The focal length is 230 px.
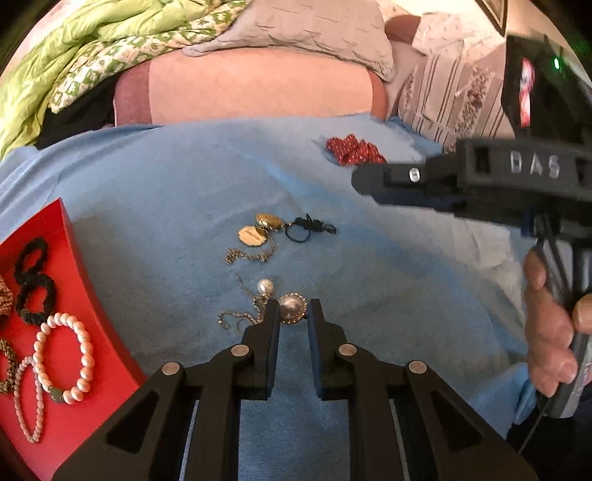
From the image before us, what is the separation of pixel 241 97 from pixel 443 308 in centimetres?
55.1

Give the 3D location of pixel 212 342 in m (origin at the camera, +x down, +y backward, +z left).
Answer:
(0.060, -0.128, 0.051)

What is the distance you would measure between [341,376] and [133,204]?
250 millimetres

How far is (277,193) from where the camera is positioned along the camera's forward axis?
0.248 meters

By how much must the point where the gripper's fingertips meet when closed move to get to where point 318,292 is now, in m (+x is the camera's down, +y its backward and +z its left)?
(-0.001, -0.038, -0.018)

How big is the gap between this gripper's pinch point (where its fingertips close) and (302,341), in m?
0.028

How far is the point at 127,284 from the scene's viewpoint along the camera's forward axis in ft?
0.462

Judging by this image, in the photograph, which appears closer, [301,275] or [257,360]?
[257,360]

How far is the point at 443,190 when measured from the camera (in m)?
0.084

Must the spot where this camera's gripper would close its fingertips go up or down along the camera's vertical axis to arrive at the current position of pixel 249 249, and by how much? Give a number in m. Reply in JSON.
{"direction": "up", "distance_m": 0.033}

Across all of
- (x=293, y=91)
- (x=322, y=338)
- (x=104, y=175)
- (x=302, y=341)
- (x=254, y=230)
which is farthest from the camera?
(x=293, y=91)

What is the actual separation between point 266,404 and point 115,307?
126mm

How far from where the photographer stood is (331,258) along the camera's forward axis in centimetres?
19.4

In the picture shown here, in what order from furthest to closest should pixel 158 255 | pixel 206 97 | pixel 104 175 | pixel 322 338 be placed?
pixel 206 97 > pixel 104 175 > pixel 158 255 > pixel 322 338

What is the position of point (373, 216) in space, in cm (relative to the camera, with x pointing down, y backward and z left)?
(-3.6, -24.7, -9.0)

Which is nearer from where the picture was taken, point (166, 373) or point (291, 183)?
point (166, 373)

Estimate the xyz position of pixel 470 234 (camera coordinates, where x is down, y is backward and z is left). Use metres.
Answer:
(-0.020, -0.267, -0.265)

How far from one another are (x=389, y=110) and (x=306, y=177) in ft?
2.033

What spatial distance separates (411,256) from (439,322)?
76mm

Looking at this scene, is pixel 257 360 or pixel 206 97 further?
pixel 206 97

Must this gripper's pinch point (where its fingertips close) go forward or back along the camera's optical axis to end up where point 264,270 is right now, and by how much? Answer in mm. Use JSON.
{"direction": "forward", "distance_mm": 45}

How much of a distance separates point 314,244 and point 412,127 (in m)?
0.672

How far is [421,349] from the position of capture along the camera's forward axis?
0.142 meters

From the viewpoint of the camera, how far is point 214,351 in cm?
12.5

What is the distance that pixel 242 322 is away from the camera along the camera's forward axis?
0.468 ft

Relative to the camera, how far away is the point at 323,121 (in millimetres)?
492

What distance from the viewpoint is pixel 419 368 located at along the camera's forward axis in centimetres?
6.4
